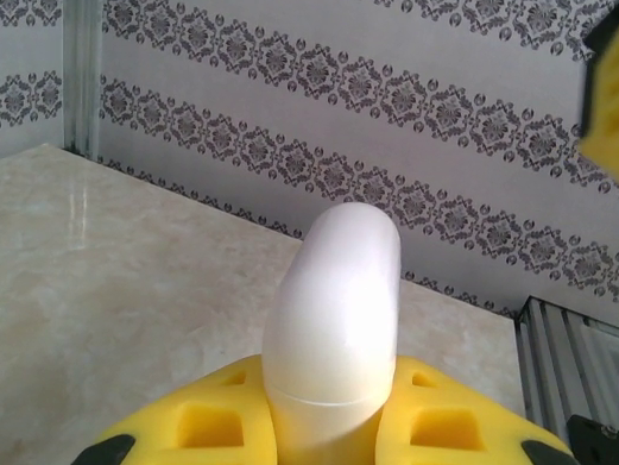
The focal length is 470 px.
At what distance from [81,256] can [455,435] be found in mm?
500

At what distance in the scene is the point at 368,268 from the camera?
0.079 metres

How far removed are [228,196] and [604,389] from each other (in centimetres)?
54.9

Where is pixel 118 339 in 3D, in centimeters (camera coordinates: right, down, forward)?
(-16.6, 9.3, 41.3)

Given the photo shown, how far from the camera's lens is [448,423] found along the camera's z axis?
0.072 metres

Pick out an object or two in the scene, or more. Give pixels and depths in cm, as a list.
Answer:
- patterned wall (308, 70): 61.2 cm
- white case (330, 320): 6.8 cm

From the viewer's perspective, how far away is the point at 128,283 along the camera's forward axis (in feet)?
1.573

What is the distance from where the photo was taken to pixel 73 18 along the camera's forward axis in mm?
660

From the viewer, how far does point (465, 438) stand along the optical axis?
7.0cm

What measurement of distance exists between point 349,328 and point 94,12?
749 millimetres

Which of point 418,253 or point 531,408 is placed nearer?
point 531,408

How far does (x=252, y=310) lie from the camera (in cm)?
48.6

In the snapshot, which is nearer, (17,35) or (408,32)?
(408,32)

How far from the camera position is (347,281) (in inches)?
2.89

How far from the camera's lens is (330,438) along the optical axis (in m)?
0.072

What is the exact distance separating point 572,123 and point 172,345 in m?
0.502

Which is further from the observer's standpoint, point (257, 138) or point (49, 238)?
point (257, 138)

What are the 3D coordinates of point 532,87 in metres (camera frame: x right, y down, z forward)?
(0.263, -0.171, 0.535)
